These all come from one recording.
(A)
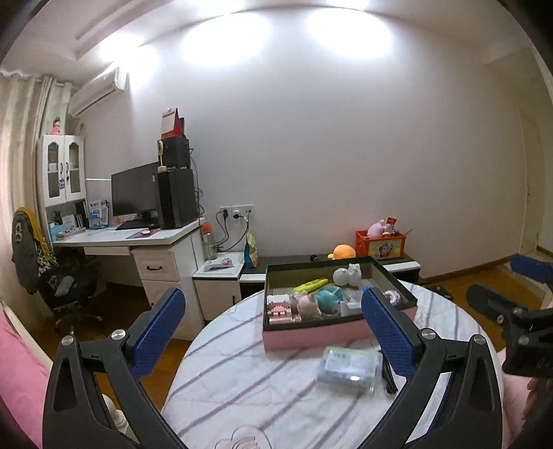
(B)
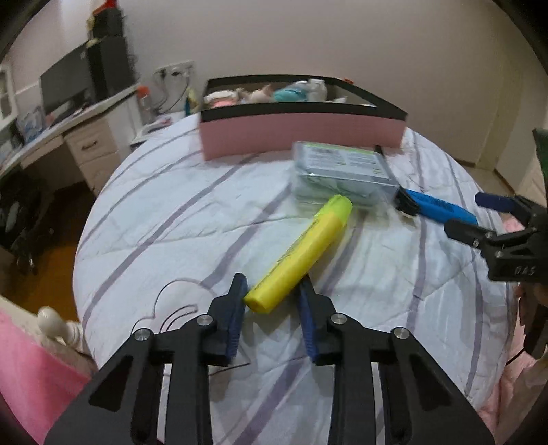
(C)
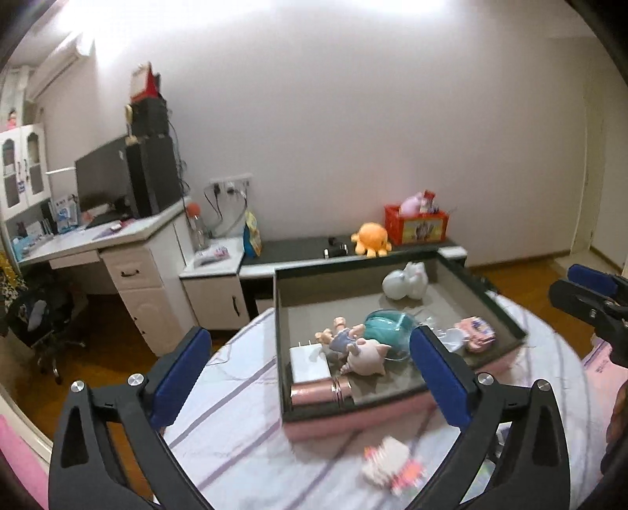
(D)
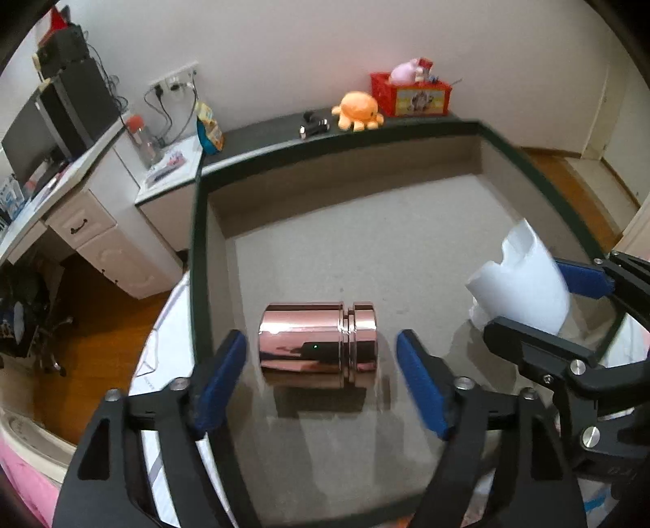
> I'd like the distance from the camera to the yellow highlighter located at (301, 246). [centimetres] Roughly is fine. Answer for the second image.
11
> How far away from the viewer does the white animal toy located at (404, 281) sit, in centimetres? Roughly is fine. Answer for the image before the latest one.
33
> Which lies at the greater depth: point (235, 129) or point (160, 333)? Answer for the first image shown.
point (235, 129)
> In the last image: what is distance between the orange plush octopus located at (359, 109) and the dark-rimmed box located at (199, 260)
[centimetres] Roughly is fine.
88
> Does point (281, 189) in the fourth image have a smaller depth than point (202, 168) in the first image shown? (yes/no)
Yes.
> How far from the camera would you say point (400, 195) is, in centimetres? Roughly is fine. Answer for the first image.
139
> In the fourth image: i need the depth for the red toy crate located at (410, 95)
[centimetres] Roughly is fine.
81
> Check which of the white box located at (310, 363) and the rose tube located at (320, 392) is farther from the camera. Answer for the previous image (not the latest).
white box
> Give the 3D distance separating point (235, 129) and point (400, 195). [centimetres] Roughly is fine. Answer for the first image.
131
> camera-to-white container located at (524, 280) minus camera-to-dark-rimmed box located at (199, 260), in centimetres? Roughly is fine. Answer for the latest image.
-6
